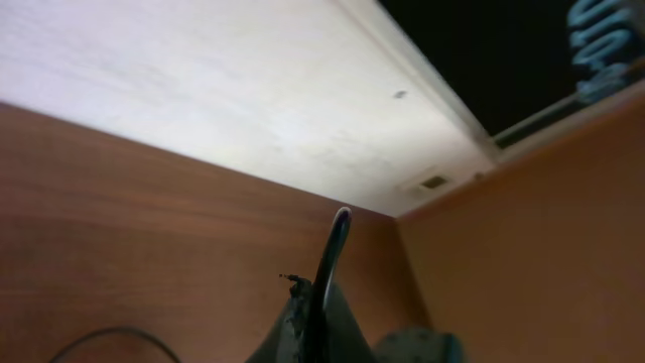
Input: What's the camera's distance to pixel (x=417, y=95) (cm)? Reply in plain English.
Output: Its depth is about 58.6 cm.
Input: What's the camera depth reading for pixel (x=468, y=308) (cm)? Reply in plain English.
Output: The camera is 93.3 cm from pixel (x=468, y=308).
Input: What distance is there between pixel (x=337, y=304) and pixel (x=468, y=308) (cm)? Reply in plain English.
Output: It comes to 100.6 cm.
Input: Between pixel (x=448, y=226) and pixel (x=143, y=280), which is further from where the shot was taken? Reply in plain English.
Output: It would be pixel (x=448, y=226).
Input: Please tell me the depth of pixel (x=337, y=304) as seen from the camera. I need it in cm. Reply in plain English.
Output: About 7.7 cm.
